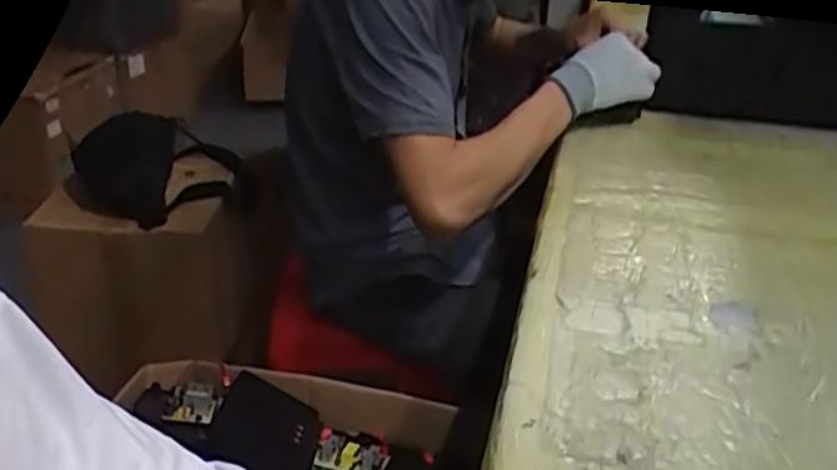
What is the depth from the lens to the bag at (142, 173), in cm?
120.4
